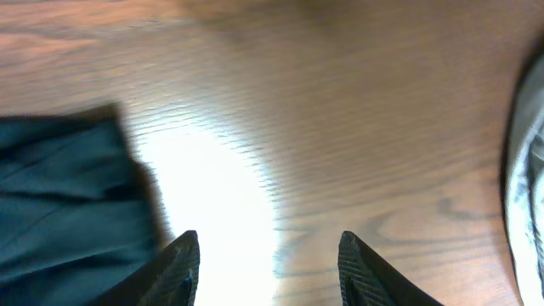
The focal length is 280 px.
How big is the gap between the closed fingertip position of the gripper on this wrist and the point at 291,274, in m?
0.185

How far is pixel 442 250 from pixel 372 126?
6.48 inches

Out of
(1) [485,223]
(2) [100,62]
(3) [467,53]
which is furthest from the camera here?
(1) [485,223]

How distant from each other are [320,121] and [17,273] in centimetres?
26.2

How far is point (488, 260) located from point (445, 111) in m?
0.190

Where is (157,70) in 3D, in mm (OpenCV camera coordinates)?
(-73, -53, 179)

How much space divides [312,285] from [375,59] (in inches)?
8.33

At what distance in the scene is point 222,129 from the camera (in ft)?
0.653

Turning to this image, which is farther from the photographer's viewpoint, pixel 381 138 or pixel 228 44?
pixel 381 138

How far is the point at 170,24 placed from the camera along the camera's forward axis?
170mm

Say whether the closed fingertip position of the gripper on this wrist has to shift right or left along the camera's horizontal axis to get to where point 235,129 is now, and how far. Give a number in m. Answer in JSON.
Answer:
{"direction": "left", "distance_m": 0.024}

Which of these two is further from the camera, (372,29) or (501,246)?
(501,246)

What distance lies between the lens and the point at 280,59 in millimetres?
187

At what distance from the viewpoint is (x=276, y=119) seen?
0.202 metres

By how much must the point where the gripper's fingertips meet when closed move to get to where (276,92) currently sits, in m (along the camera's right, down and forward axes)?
(0.005, -0.077, 0.100)

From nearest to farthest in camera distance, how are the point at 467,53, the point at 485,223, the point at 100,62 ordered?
the point at 100,62
the point at 467,53
the point at 485,223

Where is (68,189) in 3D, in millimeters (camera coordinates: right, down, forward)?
(-146, 27, 198)

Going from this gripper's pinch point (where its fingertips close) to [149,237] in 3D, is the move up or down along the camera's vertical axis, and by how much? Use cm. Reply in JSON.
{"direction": "down", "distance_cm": 3.4}

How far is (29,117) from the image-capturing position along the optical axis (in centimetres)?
17.7

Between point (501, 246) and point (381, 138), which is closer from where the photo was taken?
point (381, 138)

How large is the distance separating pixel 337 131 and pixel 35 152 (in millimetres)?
213

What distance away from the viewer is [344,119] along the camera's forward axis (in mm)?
210

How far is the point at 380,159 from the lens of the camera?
0.746 ft

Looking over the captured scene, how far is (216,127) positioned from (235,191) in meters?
0.055

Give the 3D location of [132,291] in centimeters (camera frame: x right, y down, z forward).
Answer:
(-2.9, 3.0, 5.8)

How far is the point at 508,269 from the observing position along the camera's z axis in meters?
0.303

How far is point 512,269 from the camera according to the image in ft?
1.000
